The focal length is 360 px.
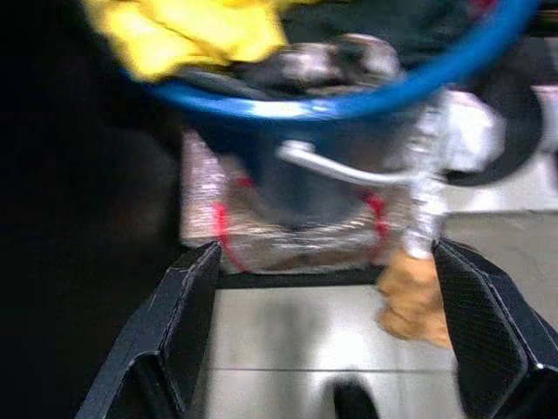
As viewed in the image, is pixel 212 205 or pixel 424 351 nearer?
pixel 212 205

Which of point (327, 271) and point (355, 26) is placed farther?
point (327, 271)

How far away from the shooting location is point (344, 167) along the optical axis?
10.91 inches

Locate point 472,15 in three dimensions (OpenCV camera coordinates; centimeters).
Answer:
(13.1, -13.3, 23.9)

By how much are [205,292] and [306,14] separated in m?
0.226

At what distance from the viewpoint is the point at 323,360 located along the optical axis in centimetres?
67.9

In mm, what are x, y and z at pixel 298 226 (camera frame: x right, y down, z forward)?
(24, 20, 468)

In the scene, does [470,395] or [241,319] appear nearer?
[470,395]

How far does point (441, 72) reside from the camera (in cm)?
21.6

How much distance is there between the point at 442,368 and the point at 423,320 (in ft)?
0.320

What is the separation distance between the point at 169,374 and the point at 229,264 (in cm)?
52.3

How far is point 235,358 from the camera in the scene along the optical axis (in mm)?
699

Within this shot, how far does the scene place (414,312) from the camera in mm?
644

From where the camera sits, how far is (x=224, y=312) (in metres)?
0.727

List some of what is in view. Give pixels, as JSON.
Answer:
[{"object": "pale wire handle", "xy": [348, 170]}]

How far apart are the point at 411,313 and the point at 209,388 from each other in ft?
1.338

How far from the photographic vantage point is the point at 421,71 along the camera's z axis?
223 mm

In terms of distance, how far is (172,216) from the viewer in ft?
1.682
